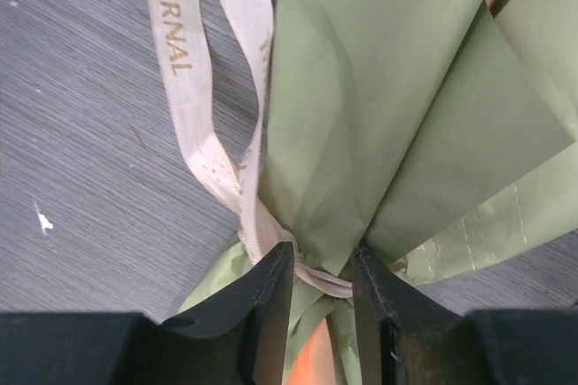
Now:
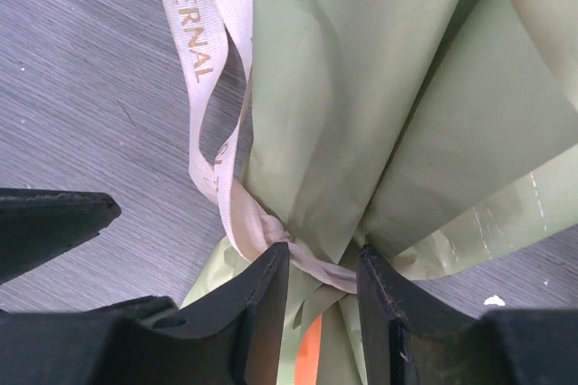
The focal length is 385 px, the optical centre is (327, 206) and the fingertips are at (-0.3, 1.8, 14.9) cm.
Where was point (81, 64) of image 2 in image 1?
[97, 89]
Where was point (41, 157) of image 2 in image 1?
[50, 175]
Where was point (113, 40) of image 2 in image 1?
[130, 68]
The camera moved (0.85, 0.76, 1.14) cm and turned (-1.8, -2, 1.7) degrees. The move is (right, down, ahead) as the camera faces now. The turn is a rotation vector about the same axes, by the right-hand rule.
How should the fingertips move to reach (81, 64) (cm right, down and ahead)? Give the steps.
In image 1: (97, 89)
Lens distortion: small
Without the rotation = (97, 89) rotated by (1.8, 2, -1.7) degrees = (109, 85)
Disparity in x = 109 - 81 = 28 px
Pixels from centre = 109 - 327 = -218 px
Depth = (focal length * move right - pixels from centre * move ahead) / disparity = (385 * 0.85 - (-218) * 1.14) / 28 = (327.25 - (-248.52)) / 28 = 575.77 / 28 = 20.6 cm
Right of the camera ≈ -13.4 cm
Down from the camera ≈ -7.7 cm
From the fingertips = (right, down, depth) - fingertips = (-13.4, -7.7, 20.6) - (-0.3, 1.8, 14.9) = (-13.1, -9.5, 5.7) cm
Between the fingers? no
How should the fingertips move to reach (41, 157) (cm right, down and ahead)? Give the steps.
In image 1: (50, 175)
Lens distortion: small
Without the rotation = (50, 175) rotated by (1.8, 2, -1.7) degrees = (68, 172)
Disparity in x = 68 - 41 = 27 px
Pixels from centre = 68 - 327 = -259 px
Depth = (focal length * move right - pixels from centre * move ahead) / disparity = (385 * 0.85 - (-259) * 1.14) / 27 = (327.25 - (-295.26)) / 27 = 622.51 / 27 = 23.1 cm
Right of the camera ≈ -17.5 cm
Down from the camera ≈ -3.0 cm
From the fingertips = (right, down, depth) - fingertips = (-17.5, -3.0, 23.1) - (-0.3, 1.8, 14.9) = (-17.2, -4.8, 8.2) cm
Between the fingers? no
